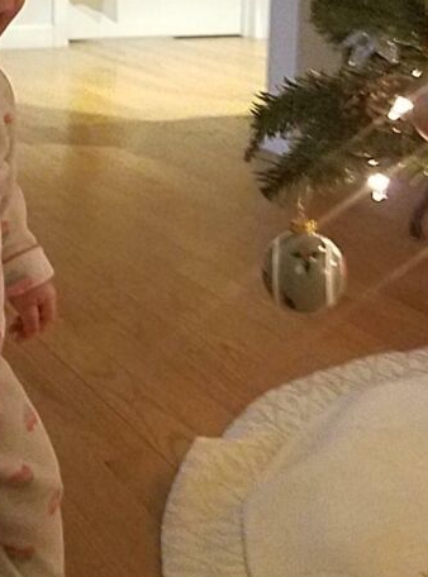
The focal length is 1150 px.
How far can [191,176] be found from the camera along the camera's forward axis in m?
2.45

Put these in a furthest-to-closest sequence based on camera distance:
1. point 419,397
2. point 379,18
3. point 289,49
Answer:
point 289,49 > point 419,397 > point 379,18

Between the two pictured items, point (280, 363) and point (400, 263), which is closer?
point (280, 363)

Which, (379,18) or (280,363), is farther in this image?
(280,363)

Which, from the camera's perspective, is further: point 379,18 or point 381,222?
point 381,222

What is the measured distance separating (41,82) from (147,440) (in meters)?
2.50

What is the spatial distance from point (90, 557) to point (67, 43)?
367cm

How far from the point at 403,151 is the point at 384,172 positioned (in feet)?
0.12

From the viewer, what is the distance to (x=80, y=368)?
1463mm

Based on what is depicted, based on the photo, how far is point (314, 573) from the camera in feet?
3.39

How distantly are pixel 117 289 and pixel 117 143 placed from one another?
3.51ft

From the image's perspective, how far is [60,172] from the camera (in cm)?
246

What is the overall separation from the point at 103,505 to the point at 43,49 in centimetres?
343

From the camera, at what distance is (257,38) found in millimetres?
4784

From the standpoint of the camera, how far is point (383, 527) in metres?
1.09

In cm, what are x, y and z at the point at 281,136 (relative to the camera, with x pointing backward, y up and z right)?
(-111, 15, 6)

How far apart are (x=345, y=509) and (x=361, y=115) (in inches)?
14.8

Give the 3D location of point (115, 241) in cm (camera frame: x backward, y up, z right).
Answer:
(-200, 8, -17)

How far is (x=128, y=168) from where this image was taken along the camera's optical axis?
98.9 inches

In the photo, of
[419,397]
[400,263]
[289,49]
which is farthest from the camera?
[289,49]

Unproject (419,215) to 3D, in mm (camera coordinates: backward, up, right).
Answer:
(-2040, 128, 363)

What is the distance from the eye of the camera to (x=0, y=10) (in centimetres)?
75

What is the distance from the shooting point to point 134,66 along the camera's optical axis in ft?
13.1
